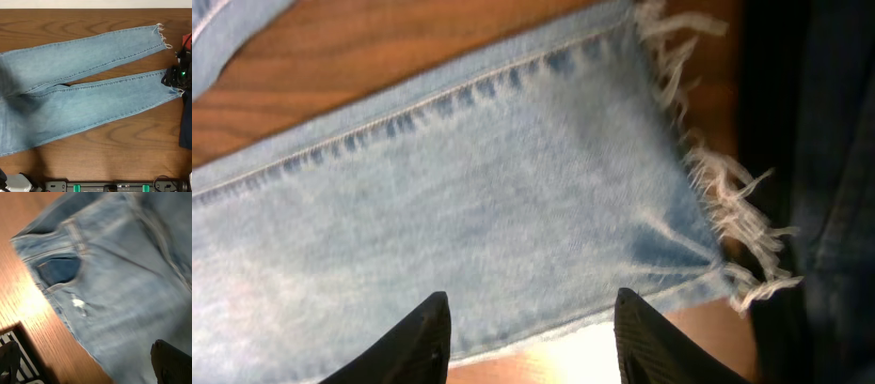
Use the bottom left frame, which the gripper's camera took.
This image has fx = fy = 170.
Relative to the gripper, how far over to the left or right is the pocket at x=58, y=269?
Left 1.8 inches.

To aim straight at the black rack at x=23, y=351, how far up or down in the tool frame should the gripper travel?
Down 6.8 inches.

Tell me how much farther the gripper must advance to line up with the black rack at x=23, y=351.
Around 6.4 inches.

How far is it, along the gripper's heading, from the fingertips to the pocket at x=58, y=269?
Around 7.8 inches.

Does the end effector need a leftward or rightward shift to align with the black rack at x=23, y=351?
Left.

